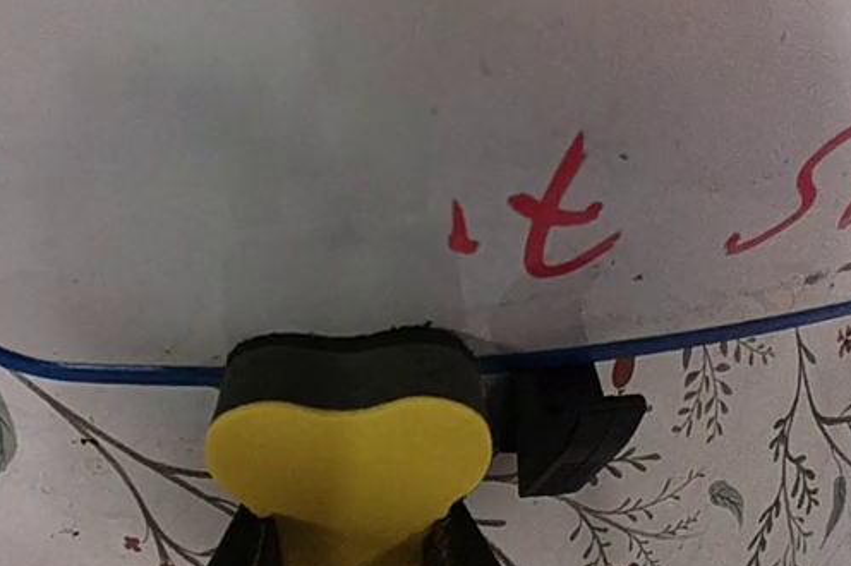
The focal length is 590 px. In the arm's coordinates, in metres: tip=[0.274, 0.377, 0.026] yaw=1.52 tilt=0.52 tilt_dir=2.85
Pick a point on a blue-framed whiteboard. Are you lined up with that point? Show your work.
Blue-framed whiteboard: at (220, 50)
Spot straight below the gripper: (352, 501)
Offset right in the image ≈ -0.017 m
Offset up in the image ≈ 0.062 m
Image right, in the arm's axes = (cos(yaw), sin(yaw)) = (cos(1.52), sin(1.52)) = (0.051, 0.999)
Image up, in the arm's axes = (-sin(yaw), cos(yaw)) = (-0.999, 0.051)
Move = offset right * image right + offset up * image up = -0.017 * (0.051, 0.999) + 0.062 * (-0.999, 0.051) = (-0.063, -0.014) m
New position = tip + move = (0.274, 0.377) + (-0.063, -0.014) = (0.211, 0.363) m
Length of the move = sqrt((-0.063)^2 + (-0.014)^2) = 0.065 m
Lined up (within 0.02 m)? 0.065 >= 0.02, so no
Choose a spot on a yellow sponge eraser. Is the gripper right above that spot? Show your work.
Yellow sponge eraser: at (352, 453)
Spot straight below the gripper: (352, 501)
Offset right in the image ≈ -0.003 m
Offset up in the image ≈ 0.018 m
Image right, in the arm's axes = (cos(yaw), sin(yaw)) = (cos(1.52), sin(1.52)) = (0.051, 0.999)
Image up, in the arm's axes = (-sin(yaw), cos(yaw)) = (-0.999, 0.051)
Move = offset right * image right + offset up * image up = -0.003 * (0.051, 0.999) + 0.018 * (-0.999, 0.051) = (-0.018, -0.002) m
New position = tip + move = (0.274, 0.377) + (-0.018, -0.002) = (0.256, 0.375) m
Length of the move = sqrt((-0.018)^2 + (-0.002)^2) = 0.018 m
Lined up (within 0.02 m)? 0.018 < 0.02, so yes
